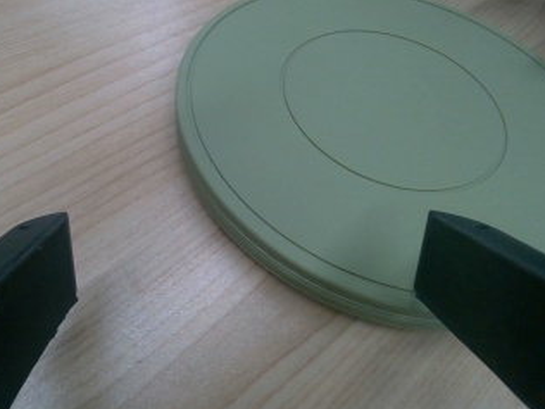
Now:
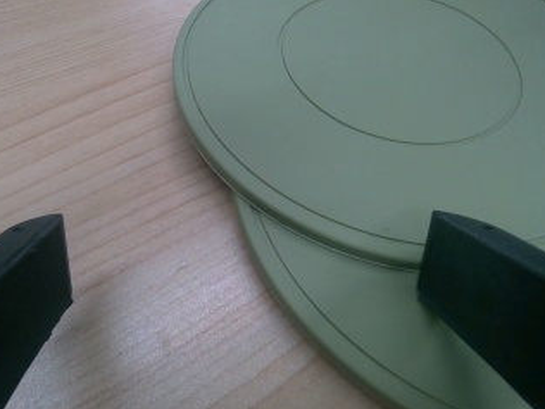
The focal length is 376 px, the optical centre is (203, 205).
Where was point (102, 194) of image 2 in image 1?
[61, 165]
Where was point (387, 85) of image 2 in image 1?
[303, 55]
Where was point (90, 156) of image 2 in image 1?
[45, 133]
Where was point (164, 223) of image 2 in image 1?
[123, 185]
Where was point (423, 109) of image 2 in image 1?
[333, 73]
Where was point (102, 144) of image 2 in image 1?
[55, 121]
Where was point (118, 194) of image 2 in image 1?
[76, 164]
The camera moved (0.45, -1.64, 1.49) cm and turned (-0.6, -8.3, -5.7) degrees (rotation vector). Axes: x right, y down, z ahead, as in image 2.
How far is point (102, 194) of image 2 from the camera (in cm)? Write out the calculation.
In image 1: (61, 165)
Lens distortion: small
Without the rotation = (61, 165) rotated by (0.6, 8.3, 5.7) degrees = (125, 152)
Parallax in y = 152 − 194 = -42 px
Pixels from centre = 152 − 205 = -53 px
Depth = (focal length × move down − pixels from centre × move ahead) ÷ parallax = (376 × (-1.64) − (-53) × 1.49) ÷ (-42) = (-616.64 − (-78.97)) ÷ (-42) = -537.67 ÷ (-42) = 12.8 cm
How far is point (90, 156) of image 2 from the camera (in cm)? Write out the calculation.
In image 1: (45, 133)
Lens distortion: small
Without the rotation = (45, 133) rotated by (0.6, 8.3, 5.7) degrees = (113, 120)
Parallax in y = 120 − 156 = -36 px
Pixels from centre = 120 − 205 = -85 px
Depth = (focal length × move down − pixels from centre × move ahead) ÷ parallax = (376 × (-1.64) − (-85) × 1.49) ÷ (-36) = (-616.64 − (-126.65)) ÷ (-36) = -489.99 ÷ (-36) = 13.6 cm
